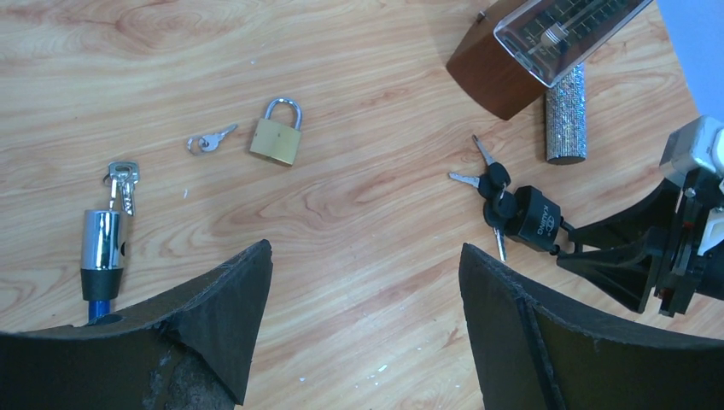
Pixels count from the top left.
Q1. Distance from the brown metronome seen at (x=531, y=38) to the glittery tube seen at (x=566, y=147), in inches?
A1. 5.0 inches.

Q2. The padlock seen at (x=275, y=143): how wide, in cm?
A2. 3.6 centimetres.

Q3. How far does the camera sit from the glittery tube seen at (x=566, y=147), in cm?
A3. 39.0 centimetres.

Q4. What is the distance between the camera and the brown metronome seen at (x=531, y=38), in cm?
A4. 32.2 centimetres.

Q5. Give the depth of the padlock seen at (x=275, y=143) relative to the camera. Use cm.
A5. 30.4 centimetres.

